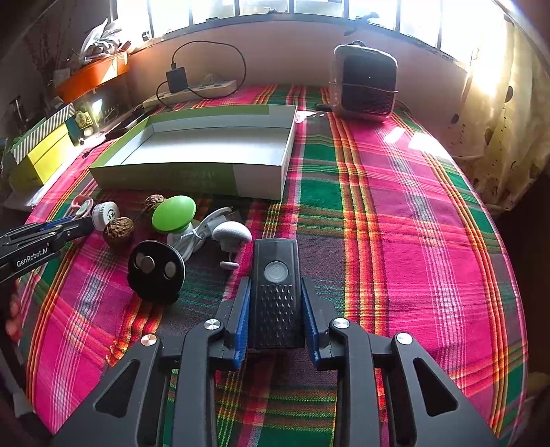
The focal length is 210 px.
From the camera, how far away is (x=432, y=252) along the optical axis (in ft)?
0.46

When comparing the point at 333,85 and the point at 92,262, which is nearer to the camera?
the point at 92,262

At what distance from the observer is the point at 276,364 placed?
3.93 inches

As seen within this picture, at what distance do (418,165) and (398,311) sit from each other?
20.8 cm

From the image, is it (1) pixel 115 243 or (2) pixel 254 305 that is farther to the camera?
(1) pixel 115 243

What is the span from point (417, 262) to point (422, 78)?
58.5 cm

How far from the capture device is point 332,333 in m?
0.07

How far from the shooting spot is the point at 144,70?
0.43m

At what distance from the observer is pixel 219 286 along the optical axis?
131mm

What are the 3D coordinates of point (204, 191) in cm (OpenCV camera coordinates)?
(-6.2, -3.6, 18.3)

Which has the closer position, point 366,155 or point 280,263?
point 280,263

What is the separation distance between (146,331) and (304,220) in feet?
0.46

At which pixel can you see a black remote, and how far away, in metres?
[275,292], 0.103 metres

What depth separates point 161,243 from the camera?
0.12 metres

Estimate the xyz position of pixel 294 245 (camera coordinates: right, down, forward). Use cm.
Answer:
(1.2, 0.9, 12.2)

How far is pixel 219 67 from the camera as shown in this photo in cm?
44.7

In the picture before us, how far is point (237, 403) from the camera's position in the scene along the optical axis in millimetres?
85

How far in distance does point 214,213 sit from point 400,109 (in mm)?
531
